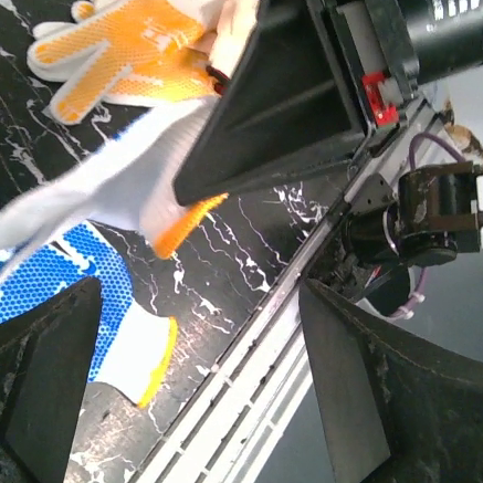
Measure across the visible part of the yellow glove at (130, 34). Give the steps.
Physical size ≈ 7.0 cm
Endpoints: (113, 2), (151, 73)
Size in the image = sqrt((151 - 113)^2 + (73 - 2)^2) = 81 px
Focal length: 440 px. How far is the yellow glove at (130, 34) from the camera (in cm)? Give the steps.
Distance from the camera = focal length * physical size / size in the image = 440 * 7.0 / 81 = 38.0 cm
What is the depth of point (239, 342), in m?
0.404
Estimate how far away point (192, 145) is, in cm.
19.0
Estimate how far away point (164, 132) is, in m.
0.188
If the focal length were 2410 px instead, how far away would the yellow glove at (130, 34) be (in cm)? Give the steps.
Distance from the camera = focal length * physical size / size in the image = 2410 * 7.0 / 81 = 208.3 cm
